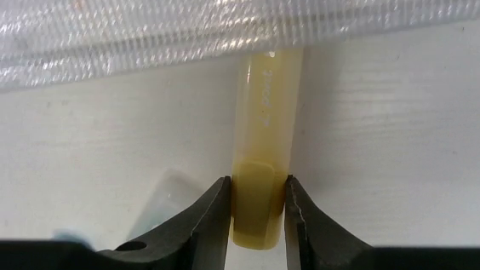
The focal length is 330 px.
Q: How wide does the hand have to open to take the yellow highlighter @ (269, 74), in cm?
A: Approx. 2.3 centimeters
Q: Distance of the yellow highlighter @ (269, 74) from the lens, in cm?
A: Approx. 12.4 centimeters
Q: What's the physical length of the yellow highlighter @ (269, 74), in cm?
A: Approx. 8.1 centimeters
